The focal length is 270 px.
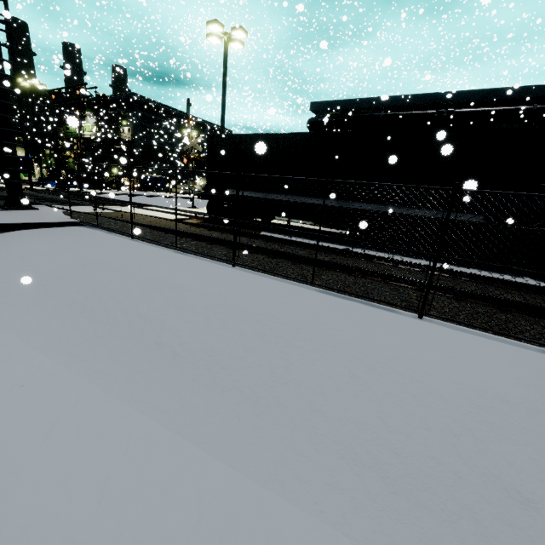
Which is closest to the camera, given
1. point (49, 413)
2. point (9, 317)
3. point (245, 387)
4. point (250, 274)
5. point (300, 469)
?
point (49, 413)

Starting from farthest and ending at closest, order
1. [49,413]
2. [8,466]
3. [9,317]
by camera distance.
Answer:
[9,317] > [49,413] > [8,466]

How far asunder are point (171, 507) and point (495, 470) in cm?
254

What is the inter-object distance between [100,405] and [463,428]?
3.15 metres

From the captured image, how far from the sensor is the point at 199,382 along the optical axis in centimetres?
312

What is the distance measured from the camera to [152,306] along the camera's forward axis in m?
4.45

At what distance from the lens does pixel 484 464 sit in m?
2.29

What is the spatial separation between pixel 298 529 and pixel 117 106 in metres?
59.6

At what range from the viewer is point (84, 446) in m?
1.75

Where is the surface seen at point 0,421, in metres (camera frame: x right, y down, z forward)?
(-1.85, 1.01, 1.85)

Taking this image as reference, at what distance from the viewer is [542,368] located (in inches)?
138

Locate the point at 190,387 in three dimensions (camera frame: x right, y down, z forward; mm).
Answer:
(-922, 1285, 3057)

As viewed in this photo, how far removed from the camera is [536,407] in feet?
9.02

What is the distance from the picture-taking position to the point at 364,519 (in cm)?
195

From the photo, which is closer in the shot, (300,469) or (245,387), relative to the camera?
(300,469)

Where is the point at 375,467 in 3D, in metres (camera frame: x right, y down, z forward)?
(0.88, 1.65, 2.31)

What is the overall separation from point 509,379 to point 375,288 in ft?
9.16

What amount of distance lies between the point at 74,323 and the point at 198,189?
17.8 metres

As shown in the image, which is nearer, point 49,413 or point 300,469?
point 49,413

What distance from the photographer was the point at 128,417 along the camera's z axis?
1.99m

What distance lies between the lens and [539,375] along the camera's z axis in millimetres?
3322

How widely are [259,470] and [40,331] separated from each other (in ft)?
11.8

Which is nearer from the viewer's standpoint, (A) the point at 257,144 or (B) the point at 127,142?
(A) the point at 257,144
